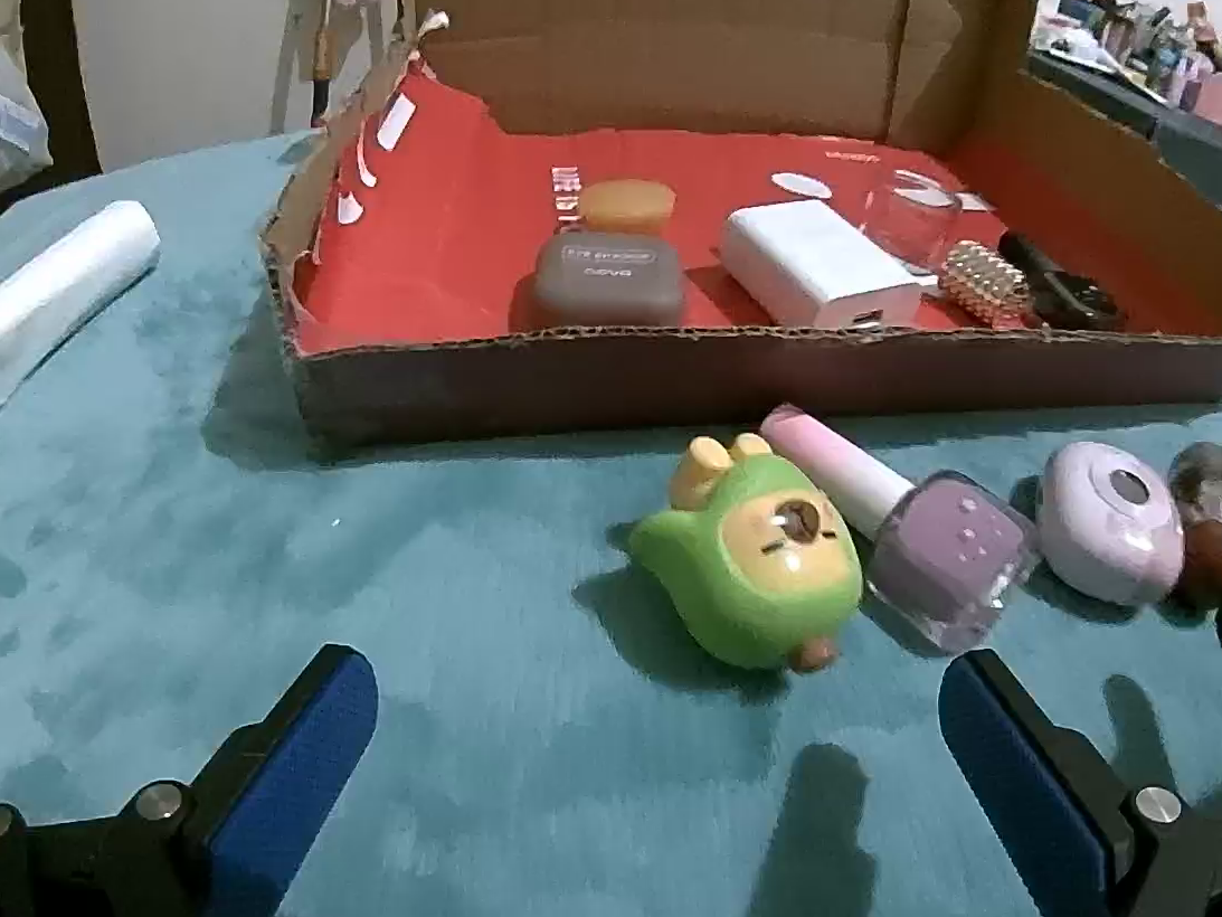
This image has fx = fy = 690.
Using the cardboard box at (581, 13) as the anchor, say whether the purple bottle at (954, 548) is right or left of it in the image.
Right
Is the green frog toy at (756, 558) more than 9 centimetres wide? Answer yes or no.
No
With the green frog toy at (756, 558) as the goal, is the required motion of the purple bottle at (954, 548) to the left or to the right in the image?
Left
